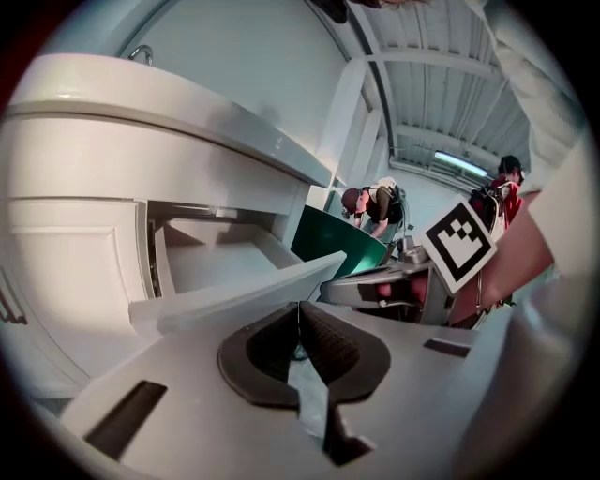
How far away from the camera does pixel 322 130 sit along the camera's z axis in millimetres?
1142

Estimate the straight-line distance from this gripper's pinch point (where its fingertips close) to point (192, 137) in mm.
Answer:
227

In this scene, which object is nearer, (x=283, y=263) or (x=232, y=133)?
(x=232, y=133)

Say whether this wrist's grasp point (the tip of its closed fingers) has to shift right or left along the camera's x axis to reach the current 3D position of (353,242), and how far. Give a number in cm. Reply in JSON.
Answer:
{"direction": "right", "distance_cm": 19.2}

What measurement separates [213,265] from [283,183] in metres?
0.220

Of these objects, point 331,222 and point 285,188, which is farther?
point 331,222

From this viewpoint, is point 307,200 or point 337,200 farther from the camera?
point 337,200

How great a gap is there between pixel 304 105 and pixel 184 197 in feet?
3.981

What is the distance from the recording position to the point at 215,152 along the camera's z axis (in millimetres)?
162

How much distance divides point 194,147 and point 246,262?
0.785ft

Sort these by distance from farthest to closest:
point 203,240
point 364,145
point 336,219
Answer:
point 364,145, point 336,219, point 203,240

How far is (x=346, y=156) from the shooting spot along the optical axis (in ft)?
5.411

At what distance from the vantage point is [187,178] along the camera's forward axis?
15.1 cm

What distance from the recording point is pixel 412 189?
2.923 meters

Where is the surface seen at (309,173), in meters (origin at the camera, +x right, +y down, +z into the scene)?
(0.025, -0.130, 0.281)

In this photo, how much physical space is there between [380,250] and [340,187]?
170.0 centimetres

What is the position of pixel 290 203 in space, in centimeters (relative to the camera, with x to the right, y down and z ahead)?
(-1.9, -7.6, 33.1)

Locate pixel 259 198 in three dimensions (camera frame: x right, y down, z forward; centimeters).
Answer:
(-7.4, -7.1, 25.7)

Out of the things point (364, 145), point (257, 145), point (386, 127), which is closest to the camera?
point (257, 145)

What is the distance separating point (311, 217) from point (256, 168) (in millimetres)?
317

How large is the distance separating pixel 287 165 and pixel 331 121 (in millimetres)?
1341

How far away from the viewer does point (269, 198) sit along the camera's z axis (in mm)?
276

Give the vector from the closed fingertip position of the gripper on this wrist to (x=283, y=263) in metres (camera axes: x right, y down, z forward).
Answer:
(-0.042, 0.013, 0.216)

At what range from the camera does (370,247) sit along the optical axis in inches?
19.24

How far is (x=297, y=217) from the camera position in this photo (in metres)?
0.371

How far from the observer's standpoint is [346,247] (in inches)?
19.39
